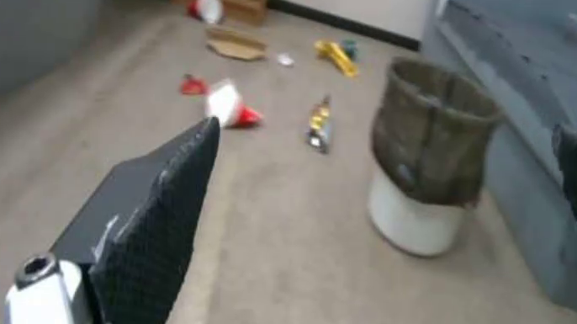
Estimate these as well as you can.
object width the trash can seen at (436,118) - 22.7cm.
